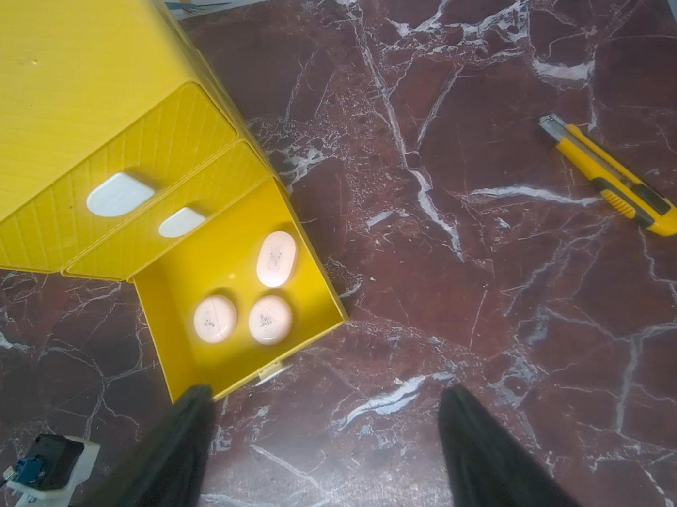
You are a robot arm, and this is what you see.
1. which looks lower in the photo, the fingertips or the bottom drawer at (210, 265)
The fingertips
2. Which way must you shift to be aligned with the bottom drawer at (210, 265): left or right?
Left
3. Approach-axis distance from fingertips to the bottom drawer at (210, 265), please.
About 275 mm
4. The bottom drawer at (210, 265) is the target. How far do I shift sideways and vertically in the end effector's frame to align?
143 mm to the left and 146 mm down
